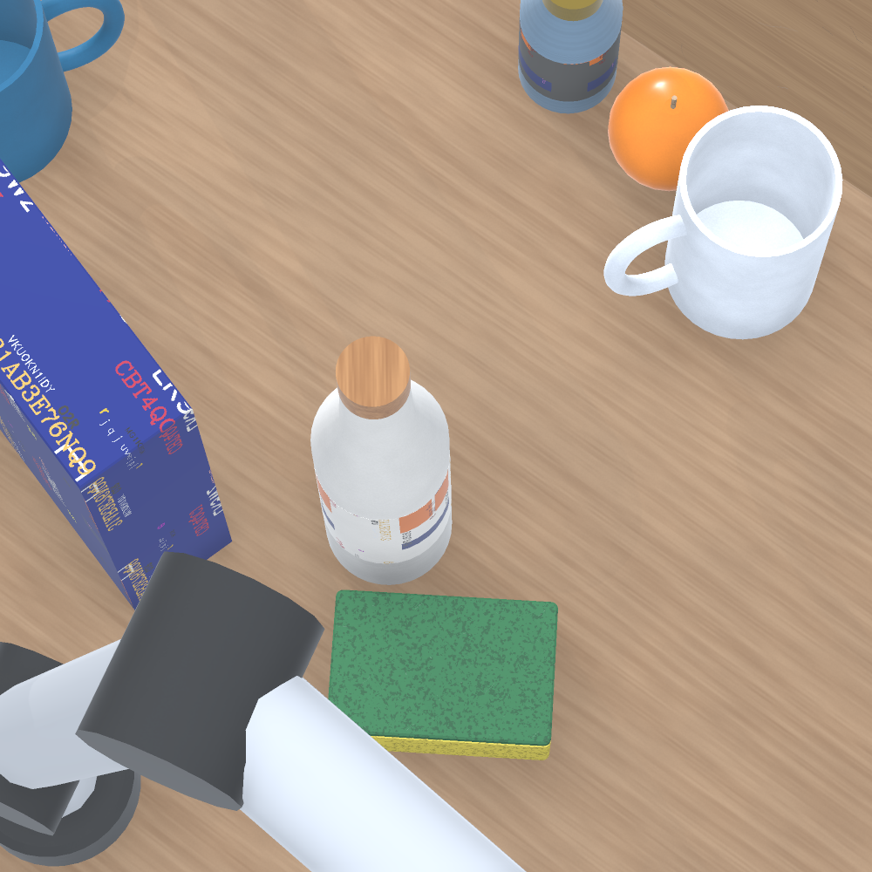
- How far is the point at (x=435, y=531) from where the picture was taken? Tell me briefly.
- About 5 ft from the camera.
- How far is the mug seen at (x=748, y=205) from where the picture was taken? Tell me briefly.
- About 5 ft from the camera.
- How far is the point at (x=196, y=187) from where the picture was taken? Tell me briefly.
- About 5 ft from the camera.
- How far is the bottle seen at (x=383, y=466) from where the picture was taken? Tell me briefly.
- About 4 ft from the camera.
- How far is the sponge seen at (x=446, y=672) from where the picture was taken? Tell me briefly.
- About 4 ft from the camera.
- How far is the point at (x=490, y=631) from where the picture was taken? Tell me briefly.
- About 5 ft from the camera.
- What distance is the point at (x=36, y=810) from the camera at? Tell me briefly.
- 4 ft.
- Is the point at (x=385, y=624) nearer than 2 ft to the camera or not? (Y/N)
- N
